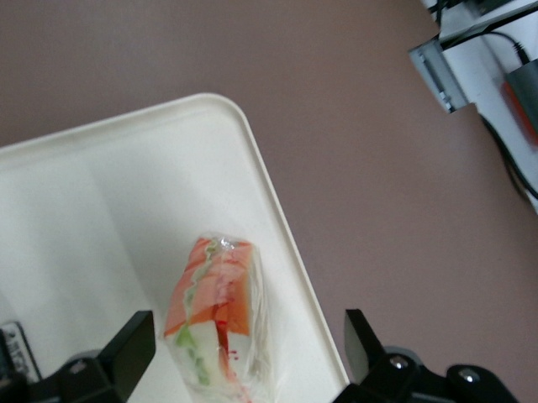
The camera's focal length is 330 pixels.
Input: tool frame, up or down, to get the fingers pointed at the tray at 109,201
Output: up
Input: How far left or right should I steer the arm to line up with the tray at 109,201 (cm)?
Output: 11.9 centimeters to the left
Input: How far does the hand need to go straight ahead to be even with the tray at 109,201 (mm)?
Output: 103 millimeters
